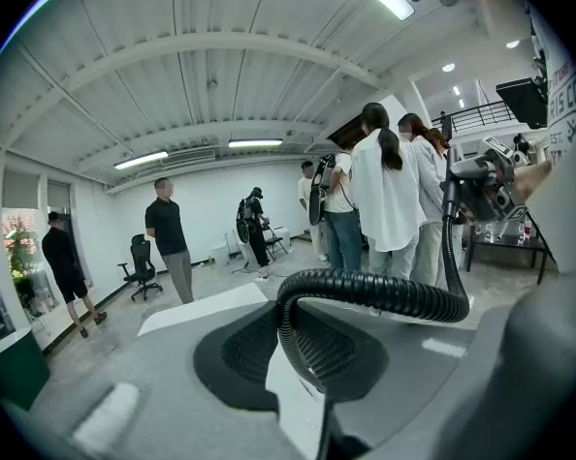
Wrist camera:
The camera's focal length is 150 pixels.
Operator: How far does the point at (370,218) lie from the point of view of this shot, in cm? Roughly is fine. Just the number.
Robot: 80
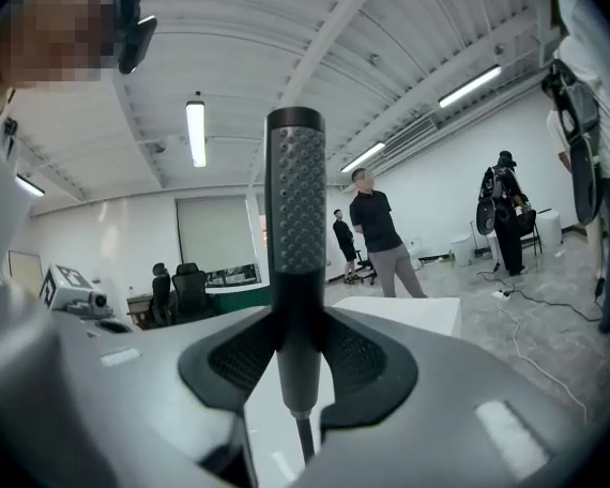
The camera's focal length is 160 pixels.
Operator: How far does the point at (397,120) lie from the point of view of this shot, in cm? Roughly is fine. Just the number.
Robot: 216
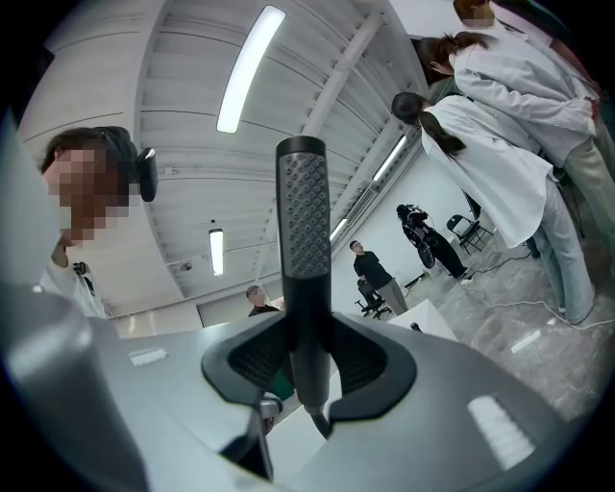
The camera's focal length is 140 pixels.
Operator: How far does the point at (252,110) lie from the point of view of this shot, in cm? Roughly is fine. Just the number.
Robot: 113
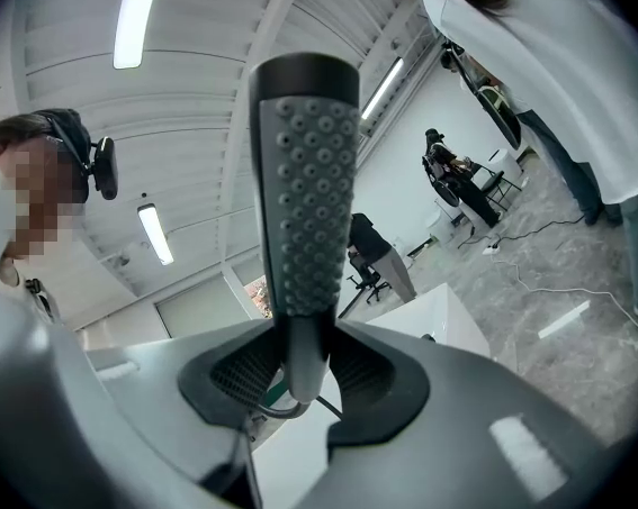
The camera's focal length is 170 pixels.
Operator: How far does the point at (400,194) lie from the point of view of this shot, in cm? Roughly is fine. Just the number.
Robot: 335
